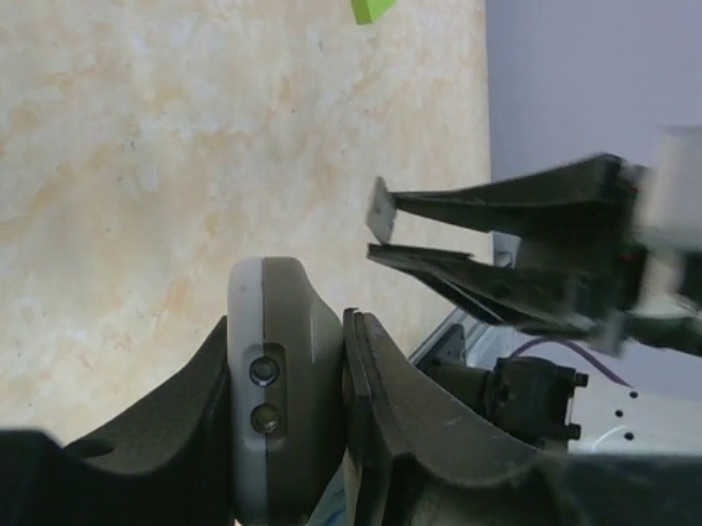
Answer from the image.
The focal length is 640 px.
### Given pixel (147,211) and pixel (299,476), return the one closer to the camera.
pixel (299,476)

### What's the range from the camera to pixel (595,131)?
approx. 31.3 inches

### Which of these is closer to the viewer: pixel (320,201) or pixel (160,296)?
pixel (160,296)

